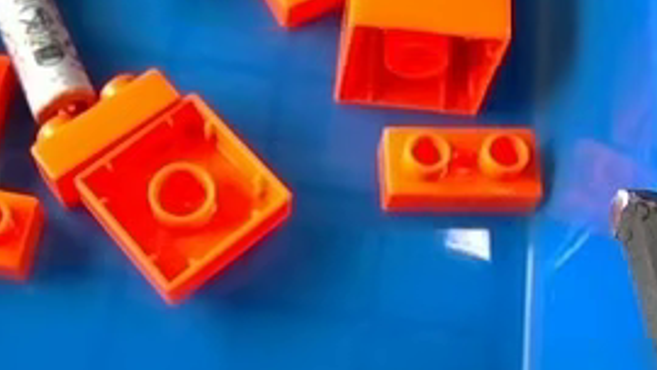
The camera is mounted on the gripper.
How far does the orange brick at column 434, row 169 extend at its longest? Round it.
0.03 metres
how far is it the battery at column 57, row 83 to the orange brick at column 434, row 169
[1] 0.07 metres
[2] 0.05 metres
[1] 0.07 metres
